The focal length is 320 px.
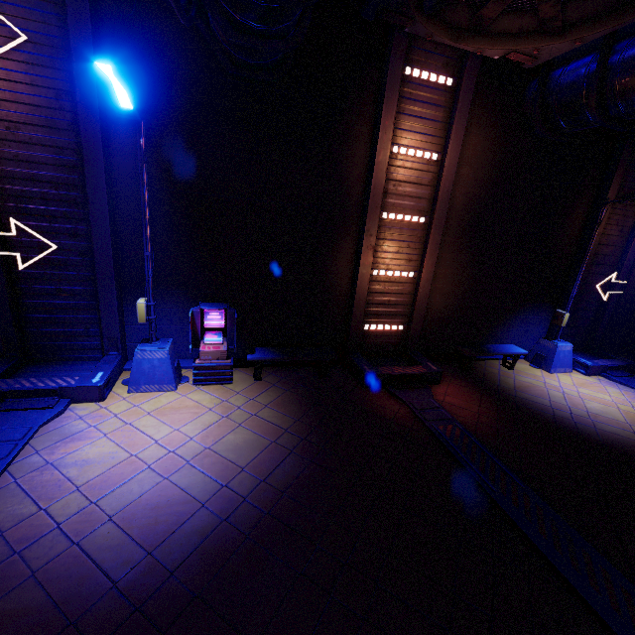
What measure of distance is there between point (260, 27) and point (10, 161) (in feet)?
18.9

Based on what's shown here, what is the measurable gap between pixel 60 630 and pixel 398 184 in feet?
33.5

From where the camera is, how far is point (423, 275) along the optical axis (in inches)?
385

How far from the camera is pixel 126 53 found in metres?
6.64

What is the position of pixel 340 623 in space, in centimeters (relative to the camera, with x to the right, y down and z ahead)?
(27, 351, 364)

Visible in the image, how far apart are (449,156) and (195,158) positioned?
670cm

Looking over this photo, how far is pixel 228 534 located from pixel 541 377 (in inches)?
426

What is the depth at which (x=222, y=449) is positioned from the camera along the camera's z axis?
602 centimetres

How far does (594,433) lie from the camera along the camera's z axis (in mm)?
7875

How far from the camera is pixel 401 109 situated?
827cm

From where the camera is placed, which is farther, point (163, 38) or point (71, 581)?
point (163, 38)

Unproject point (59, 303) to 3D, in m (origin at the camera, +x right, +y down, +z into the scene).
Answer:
(-6.20, -0.35, 7.62)

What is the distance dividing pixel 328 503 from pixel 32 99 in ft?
31.2

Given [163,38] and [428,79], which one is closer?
[163,38]

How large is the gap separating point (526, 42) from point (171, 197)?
8.61 m

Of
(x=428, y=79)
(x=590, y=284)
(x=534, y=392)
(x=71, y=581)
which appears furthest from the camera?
(x=590, y=284)

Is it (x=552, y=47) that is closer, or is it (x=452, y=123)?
(x=552, y=47)

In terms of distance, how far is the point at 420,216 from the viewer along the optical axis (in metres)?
9.30

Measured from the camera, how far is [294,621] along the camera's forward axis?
11.9ft

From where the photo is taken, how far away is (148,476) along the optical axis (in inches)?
207

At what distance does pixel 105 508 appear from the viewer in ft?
15.3

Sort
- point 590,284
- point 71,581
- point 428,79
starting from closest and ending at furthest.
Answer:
point 71,581 < point 428,79 < point 590,284

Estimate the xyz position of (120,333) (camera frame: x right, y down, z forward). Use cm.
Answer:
(-498, 41, 803)
